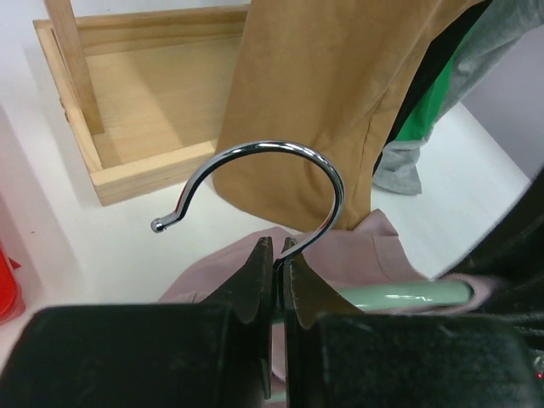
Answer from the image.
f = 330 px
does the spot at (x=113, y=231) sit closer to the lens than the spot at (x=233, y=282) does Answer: no
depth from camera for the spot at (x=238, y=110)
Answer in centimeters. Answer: It's 35.2 centimeters away.
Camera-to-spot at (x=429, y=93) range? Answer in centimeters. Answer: Its depth is about 49.2 centimeters.
